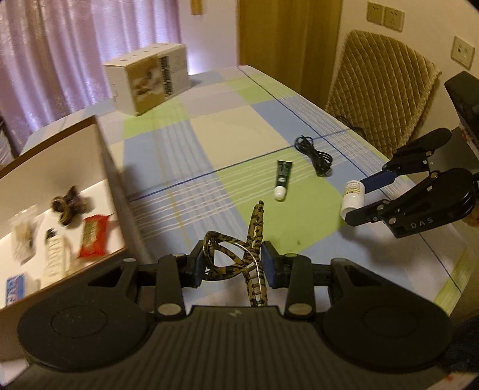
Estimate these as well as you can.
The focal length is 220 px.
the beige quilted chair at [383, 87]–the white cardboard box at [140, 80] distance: 810mm
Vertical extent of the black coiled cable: 22mm
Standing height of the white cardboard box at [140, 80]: 137mm
